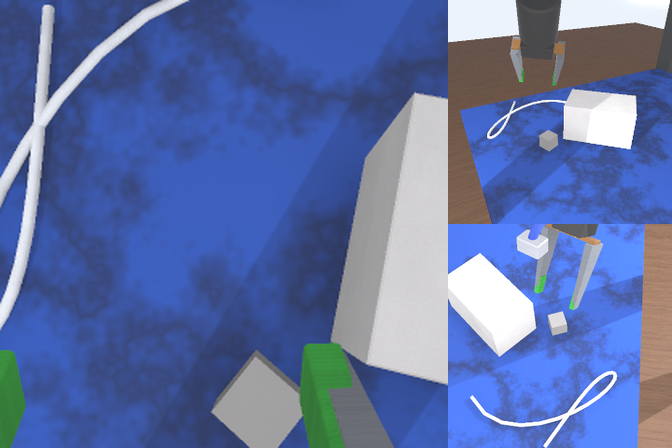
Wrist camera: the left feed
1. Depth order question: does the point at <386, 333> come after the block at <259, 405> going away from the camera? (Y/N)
N
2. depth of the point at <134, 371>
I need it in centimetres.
28.2 centimetres
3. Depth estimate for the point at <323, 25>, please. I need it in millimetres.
299 millimetres
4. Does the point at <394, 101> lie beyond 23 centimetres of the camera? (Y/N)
Y
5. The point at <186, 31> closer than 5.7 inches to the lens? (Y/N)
N
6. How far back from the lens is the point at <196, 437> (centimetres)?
27.5 centimetres
